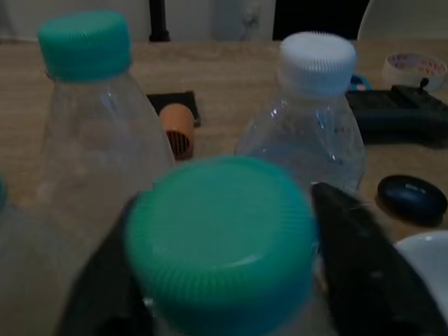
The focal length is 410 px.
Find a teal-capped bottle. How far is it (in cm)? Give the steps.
Pixel: (221, 237)
Edge pixels: (150, 296), (311, 270)
Size in the image = √((311 - 150)² + (296 - 270)²) = 163 px
Real size ≈ 2.8 cm
Distance = focal length · real size / size in the image = 410 · 2.8 / 163 = 7.0 cm
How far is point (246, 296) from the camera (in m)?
0.06
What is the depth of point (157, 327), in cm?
7.4
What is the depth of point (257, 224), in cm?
7.1
